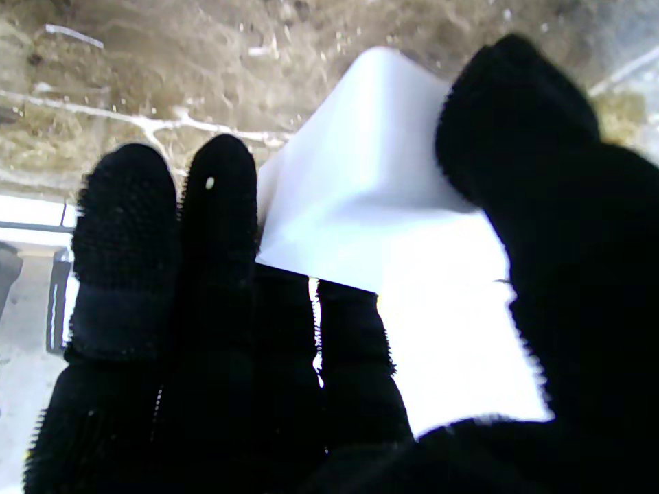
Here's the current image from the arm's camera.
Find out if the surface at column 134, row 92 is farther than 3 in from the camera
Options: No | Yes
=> Yes
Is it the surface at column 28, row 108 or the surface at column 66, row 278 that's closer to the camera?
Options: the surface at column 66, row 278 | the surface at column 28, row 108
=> the surface at column 28, row 108
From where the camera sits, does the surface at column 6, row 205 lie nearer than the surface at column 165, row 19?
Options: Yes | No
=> No
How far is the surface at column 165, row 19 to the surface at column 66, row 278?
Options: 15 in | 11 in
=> 11 in
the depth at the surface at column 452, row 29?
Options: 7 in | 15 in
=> 7 in
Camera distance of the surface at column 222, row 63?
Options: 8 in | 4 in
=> 8 in
